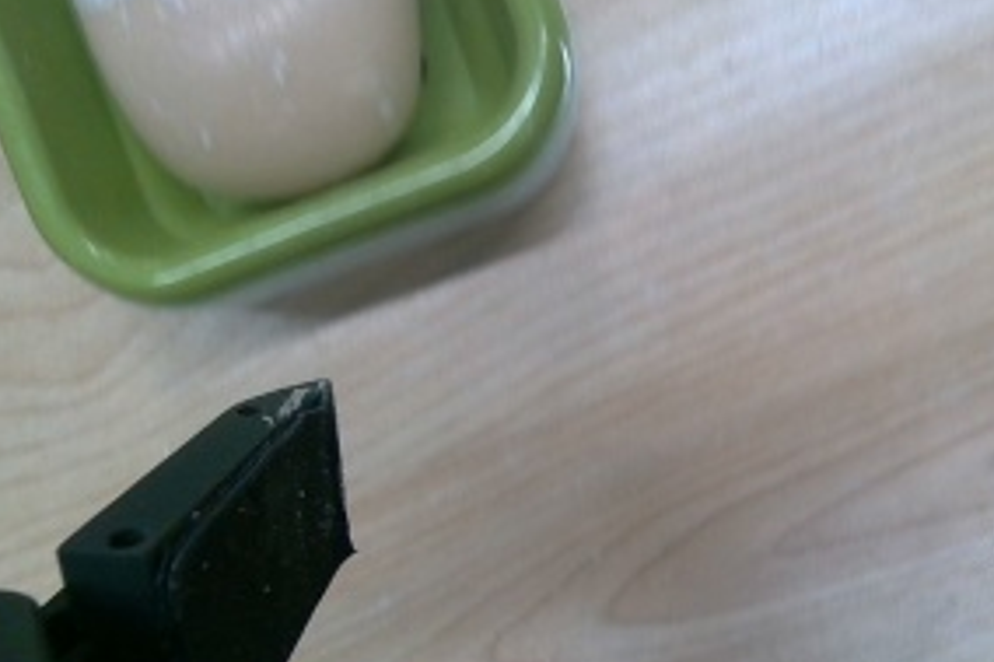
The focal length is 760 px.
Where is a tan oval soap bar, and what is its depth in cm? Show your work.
Position in the image: (264, 75)
Edge pixels: (113, 92), (418, 92)
Apparent size = 418 - 113 = 305 px
Actual size ≈ 4.9 cm
Distance = focal length · actual size / apparent size = 760 · 4.9 / 305 = 12.2 cm
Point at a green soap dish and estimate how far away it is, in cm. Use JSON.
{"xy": [166, 243], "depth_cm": 13.0}
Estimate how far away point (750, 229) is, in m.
0.155
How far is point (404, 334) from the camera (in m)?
0.161
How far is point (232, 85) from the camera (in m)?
0.119
